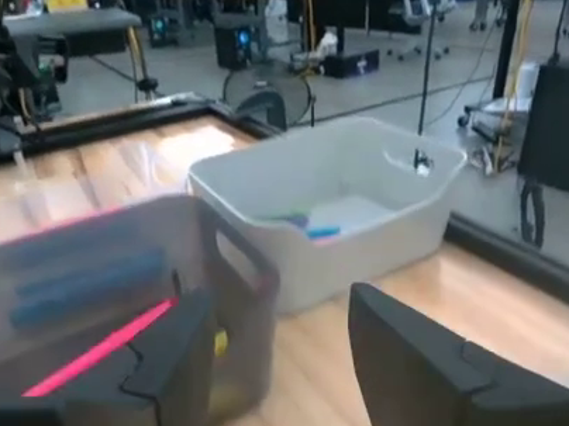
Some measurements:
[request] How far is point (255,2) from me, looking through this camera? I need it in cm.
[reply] 534.8 centimetres
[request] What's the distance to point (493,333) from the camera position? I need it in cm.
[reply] 32.1 centimetres
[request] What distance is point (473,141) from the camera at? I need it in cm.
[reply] 296.2 centimetres
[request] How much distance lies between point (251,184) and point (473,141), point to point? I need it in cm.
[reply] 283.7 centimetres
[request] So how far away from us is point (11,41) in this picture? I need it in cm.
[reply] 47.4 centimetres
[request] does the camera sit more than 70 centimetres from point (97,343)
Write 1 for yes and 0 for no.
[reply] 0
